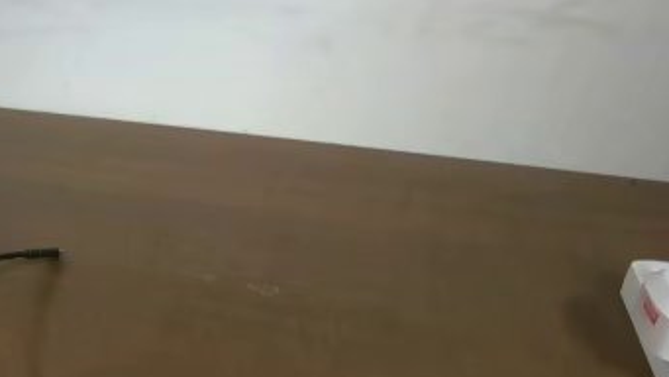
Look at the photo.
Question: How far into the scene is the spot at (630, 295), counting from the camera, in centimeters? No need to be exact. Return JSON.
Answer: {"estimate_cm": 42}

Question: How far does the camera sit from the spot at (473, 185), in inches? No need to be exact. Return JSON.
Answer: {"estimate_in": 23}

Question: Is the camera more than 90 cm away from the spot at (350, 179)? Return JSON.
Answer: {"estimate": false}

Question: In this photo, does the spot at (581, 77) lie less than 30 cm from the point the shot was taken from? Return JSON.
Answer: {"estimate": false}

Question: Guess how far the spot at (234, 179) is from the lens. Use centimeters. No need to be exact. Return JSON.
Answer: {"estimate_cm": 55}

